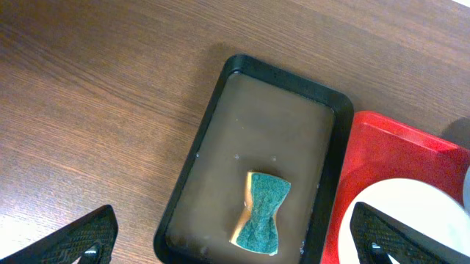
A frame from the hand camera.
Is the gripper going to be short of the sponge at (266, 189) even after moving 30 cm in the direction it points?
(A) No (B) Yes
(A)
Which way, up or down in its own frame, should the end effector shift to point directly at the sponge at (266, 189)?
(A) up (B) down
(B)
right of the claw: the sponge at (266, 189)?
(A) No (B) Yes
(B)
